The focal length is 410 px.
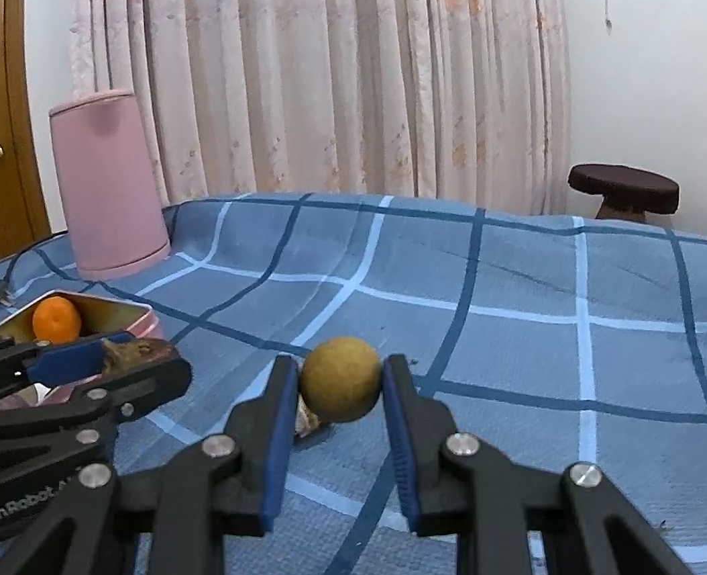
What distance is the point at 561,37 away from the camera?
6.046 ft

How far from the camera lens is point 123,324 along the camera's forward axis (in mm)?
297

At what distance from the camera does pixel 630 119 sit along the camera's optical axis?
1.85 metres

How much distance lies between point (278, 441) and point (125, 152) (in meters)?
0.46

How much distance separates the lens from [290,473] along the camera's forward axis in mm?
200

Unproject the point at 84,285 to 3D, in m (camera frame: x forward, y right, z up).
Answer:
(0.431, -0.332, -0.002)

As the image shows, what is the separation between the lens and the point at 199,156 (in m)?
1.06

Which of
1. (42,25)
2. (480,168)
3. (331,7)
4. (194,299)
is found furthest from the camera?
(480,168)

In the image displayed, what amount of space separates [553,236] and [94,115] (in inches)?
20.03

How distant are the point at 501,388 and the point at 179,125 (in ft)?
3.54

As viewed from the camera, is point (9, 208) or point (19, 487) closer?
point (19, 487)

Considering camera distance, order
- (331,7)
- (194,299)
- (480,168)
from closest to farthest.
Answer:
(194,299)
(331,7)
(480,168)

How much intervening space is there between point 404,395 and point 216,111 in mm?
1178

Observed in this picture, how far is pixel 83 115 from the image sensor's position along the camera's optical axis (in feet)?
1.19

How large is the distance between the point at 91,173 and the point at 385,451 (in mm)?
434

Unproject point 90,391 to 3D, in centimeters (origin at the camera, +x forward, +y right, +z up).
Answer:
(11.7, -9.0, -3.7)

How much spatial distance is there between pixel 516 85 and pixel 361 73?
1000 mm

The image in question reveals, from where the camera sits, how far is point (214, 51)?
993mm

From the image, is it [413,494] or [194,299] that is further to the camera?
[194,299]

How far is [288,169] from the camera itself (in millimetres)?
1310

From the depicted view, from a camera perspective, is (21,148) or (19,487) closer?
(19,487)

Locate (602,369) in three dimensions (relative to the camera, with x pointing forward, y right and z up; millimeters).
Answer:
(247, 175, -60)

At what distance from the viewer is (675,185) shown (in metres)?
1.49
